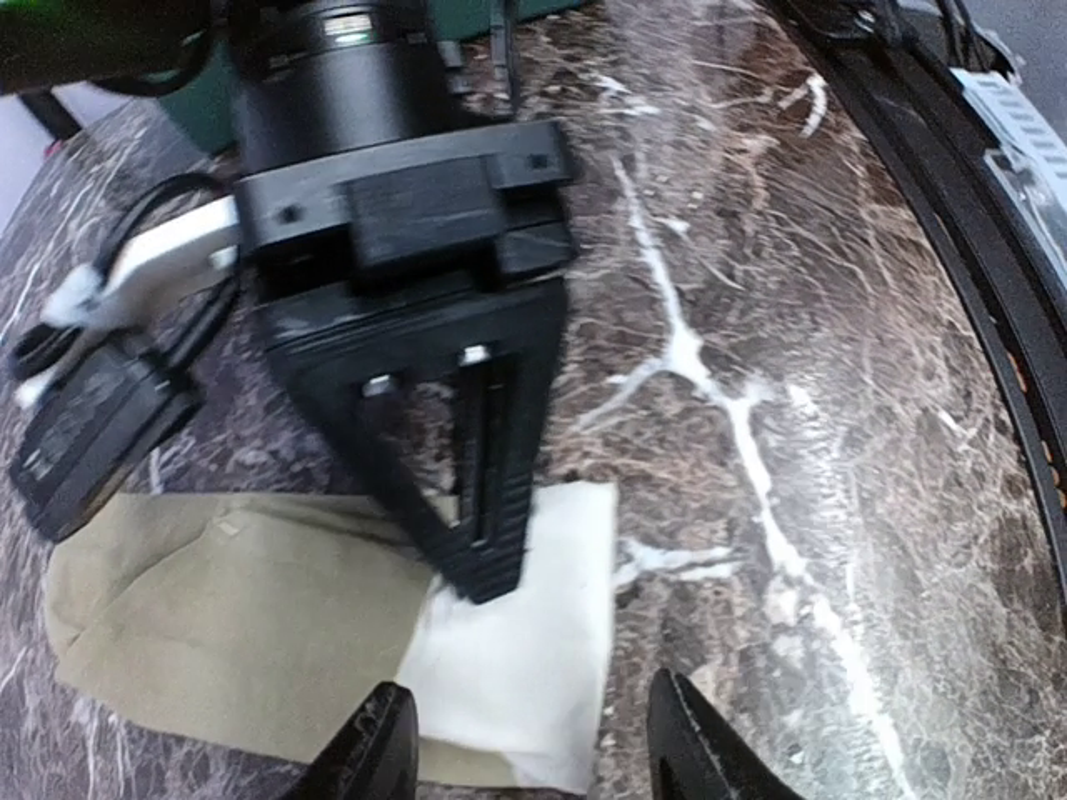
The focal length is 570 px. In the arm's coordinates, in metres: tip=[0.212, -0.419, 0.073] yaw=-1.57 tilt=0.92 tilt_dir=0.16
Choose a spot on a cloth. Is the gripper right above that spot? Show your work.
Cloth: pixel (235, 620)
Where the gripper would land: (569, 696)
Gap right in the image ≈ -0.113 m
Gap up in the image ≈ 0.018 m
Image right, in the arm's axes = (cos(yaw), sin(yaw)) = (cos(-1.57), sin(-1.57)) = (0.001, -1.000)
Image up, in the arm's axes = (-sin(yaw), cos(yaw)) = (1.000, 0.001)
Move = gap right · image right + gap up · image up = -0.113 · (0.001, -1.000) + 0.018 · (1.000, 0.001) = (0.018, 0.113) m
Goal = tip + move = (0.212, -0.419) + (0.018, 0.113) = (0.230, -0.306) m
Length of the move = √(0.018² + 0.113²) = 0.114 m
Lined up (within 0.02 m)? 0.114 ≥ 0.02, so no
